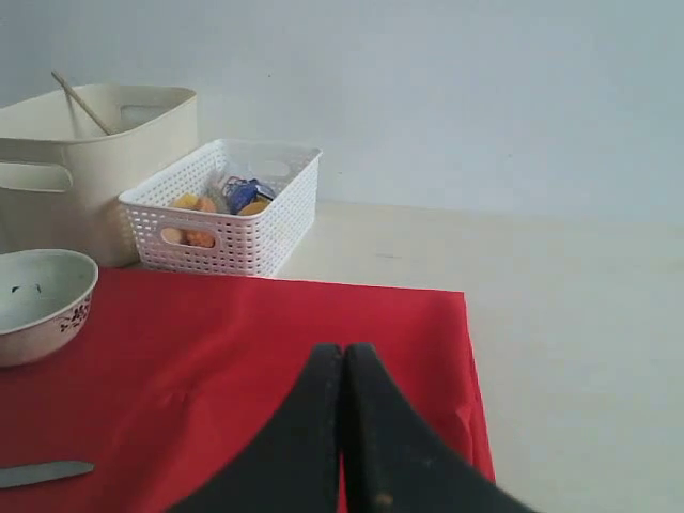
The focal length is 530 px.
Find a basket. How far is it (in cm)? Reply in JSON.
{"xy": [252, 245], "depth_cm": 48.2}
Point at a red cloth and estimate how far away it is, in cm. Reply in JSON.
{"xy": [182, 362], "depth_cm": 41.0}
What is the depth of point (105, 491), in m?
0.314
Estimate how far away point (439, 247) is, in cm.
60.1
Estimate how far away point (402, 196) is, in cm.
69.3
